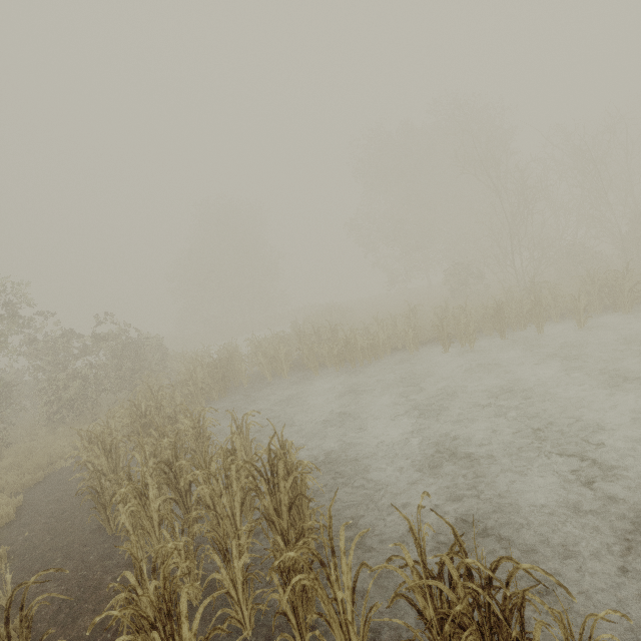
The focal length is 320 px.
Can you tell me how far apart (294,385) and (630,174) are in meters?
28.7

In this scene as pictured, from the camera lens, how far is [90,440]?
313 inches

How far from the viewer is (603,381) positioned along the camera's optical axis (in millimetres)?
8062

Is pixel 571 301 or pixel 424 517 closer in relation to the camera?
pixel 424 517

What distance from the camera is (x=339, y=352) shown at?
14.1 meters

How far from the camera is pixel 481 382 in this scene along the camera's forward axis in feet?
31.6

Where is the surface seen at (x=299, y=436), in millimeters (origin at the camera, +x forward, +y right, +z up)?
(8797, -564, -3175)

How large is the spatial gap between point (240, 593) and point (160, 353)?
18.2 meters

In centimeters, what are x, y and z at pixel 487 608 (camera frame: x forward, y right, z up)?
(248, 129, -223)

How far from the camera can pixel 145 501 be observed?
15.9 feet

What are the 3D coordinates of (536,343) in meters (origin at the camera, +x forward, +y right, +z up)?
(11.86, 7.99, -0.83)

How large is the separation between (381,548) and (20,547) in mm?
7457

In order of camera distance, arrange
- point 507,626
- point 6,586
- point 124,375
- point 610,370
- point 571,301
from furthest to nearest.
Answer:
point 124,375 → point 571,301 → point 610,370 → point 6,586 → point 507,626

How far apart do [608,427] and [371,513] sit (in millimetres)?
4977

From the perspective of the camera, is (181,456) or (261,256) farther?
(261,256)

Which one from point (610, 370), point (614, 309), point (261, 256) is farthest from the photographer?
point (261, 256)

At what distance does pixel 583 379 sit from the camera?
8.40m

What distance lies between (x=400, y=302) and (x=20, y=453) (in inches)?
1016

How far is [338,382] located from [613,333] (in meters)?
9.77

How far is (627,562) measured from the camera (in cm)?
372

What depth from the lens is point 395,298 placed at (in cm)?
3253

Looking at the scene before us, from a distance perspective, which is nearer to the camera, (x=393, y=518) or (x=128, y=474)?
(x=393, y=518)

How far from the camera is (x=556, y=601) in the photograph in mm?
3477
